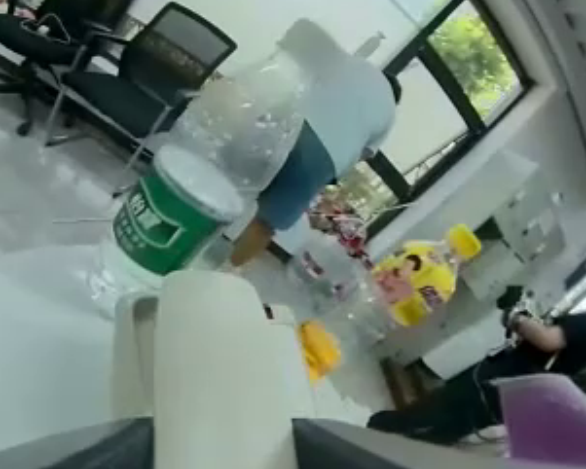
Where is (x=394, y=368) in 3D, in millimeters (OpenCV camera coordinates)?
(928, 1143, 2443)

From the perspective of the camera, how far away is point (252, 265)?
2028mm

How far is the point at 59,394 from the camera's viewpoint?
12.6cm

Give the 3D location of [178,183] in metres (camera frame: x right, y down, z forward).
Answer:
(-0.061, -0.029, 0.151)

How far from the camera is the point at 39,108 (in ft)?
4.598

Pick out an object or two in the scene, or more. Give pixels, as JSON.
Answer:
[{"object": "handset", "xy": [211, 376]}]

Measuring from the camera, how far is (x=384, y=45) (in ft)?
7.010

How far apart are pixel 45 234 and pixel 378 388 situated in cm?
244.2

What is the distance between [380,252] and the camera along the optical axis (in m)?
2.557

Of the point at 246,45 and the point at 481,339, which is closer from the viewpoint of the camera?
the point at 246,45

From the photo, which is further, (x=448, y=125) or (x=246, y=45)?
(x=448, y=125)

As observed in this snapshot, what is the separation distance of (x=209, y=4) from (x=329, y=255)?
2.042m

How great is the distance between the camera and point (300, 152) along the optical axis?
117.8cm

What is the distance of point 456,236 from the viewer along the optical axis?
10.24 inches

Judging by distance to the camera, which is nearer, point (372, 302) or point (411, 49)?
point (372, 302)

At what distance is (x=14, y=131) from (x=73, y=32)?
0.704 metres

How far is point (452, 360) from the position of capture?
2.628m

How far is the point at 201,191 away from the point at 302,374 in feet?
0.540
